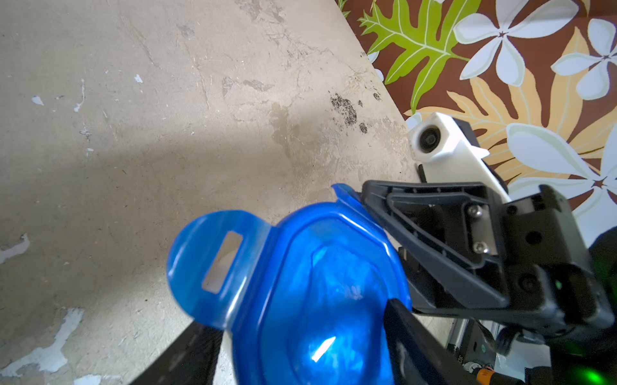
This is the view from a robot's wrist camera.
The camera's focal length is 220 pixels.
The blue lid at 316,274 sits 1 in from the gripper's fingertips.
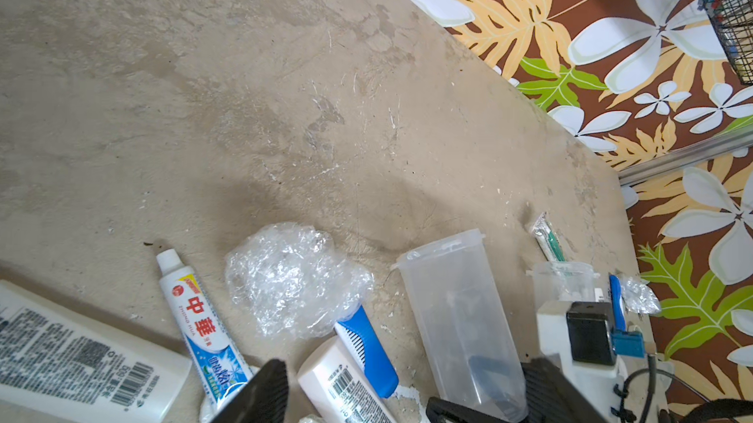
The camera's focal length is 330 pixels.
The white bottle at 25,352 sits 8 in from the gripper's fingertips.
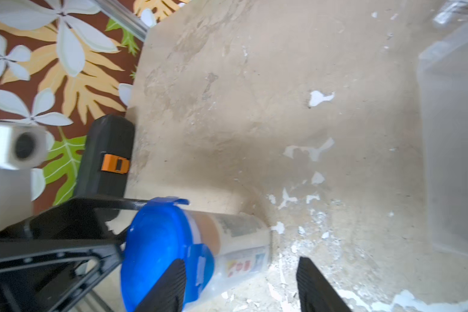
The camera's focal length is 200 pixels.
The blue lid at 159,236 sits 3 in from the gripper's fingertips.
